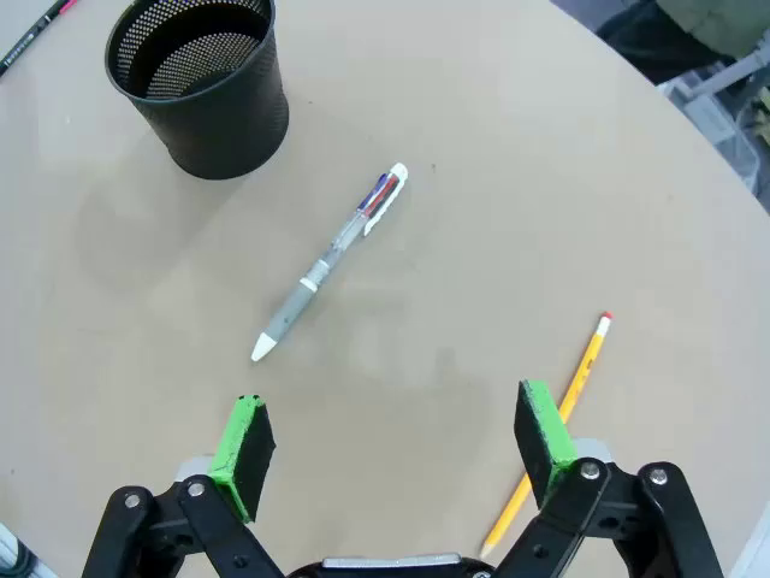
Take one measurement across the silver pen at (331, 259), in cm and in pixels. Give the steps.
Real size ~ 14.3 cm
Edges: (253, 360), (405, 166)
Apparent size = sqrt((405 - 253)**2 + (360 - 166)**2) = 246 px
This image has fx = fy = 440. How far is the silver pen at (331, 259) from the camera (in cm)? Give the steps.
Distance = focal length * real size / apparent size = 440 * 14.3 / 246 = 25.6 cm
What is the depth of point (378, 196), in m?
0.248
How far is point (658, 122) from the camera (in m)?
0.296
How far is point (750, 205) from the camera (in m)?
0.309
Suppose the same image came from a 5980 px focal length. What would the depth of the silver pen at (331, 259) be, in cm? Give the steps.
Distance = focal length * real size / apparent size = 5980 * 14.3 / 246 = 347.6 cm
